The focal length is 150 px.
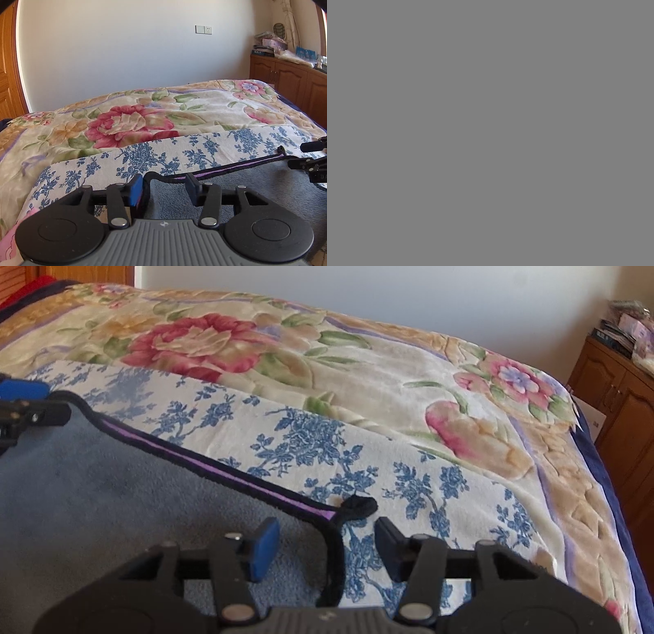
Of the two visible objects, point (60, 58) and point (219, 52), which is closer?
point (60, 58)

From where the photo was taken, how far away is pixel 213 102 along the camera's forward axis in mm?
545

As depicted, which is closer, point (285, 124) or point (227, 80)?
point (285, 124)

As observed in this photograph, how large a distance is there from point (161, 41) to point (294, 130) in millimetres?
1300

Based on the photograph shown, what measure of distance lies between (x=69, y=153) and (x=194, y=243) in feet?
1.127

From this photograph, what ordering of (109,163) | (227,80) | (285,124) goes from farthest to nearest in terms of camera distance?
(227,80)
(285,124)
(109,163)

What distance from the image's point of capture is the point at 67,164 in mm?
265

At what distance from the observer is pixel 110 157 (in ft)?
0.907

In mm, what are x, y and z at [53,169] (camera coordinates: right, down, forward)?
(-234, 58, 254)

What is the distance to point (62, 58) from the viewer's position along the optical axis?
1051 millimetres

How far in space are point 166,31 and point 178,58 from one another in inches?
11.51

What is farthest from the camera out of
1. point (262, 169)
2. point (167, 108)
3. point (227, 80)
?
point (227, 80)

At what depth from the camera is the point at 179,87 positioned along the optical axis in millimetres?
661

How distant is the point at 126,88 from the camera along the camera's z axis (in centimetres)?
135.5

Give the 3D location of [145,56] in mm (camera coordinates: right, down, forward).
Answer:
(-182, -783, 1229)

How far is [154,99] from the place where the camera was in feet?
1.918

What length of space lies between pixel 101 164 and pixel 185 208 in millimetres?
172

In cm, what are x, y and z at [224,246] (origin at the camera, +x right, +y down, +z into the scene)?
(2.2, 3.9, 4.4)

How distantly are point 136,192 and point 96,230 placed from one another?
0.182 feet

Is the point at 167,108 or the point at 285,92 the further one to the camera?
the point at 285,92

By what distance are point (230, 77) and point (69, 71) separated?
1.674 m

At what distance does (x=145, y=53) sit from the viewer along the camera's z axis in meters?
1.215

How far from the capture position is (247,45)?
1.268m
